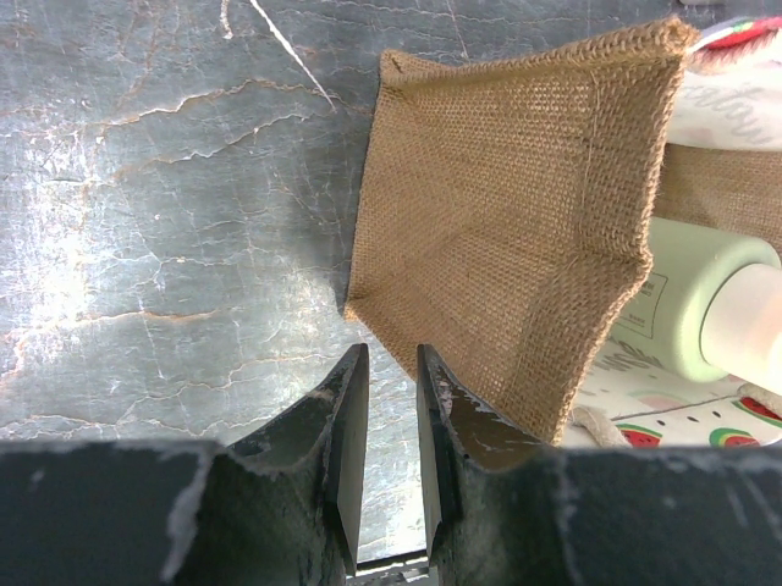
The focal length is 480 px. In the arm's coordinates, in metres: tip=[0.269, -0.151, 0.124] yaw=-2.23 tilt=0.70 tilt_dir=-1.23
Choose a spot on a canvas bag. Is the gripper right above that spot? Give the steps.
Canvas bag: pixel (508, 188)
Spot straight below the gripper: (303, 270)
Gap right in the picture ~ 0.052 m
Gap up in the picture ~ 0.048 m
Picture right, in the arm's axes = (cos(yaw), sin(yaw)) = (cos(-2.23), sin(-2.23)) = (-0.612, -0.790)
Picture up, in the arm's axes = (-sin(yaw), cos(yaw)) = (0.790, -0.612)
Move = gap right * picture right + gap up * picture up = 0.052 * (-0.612, -0.790) + 0.048 * (0.790, -0.612) = (0.006, -0.070) m
New position = tip + move = (0.269, -0.151) + (0.006, -0.070) = (0.275, -0.221) m
Length of the move = sqrt(0.006**2 + (-0.070)**2) = 0.070 m
Lined up (within 0.02 m)? 0.070 >= 0.02, so no
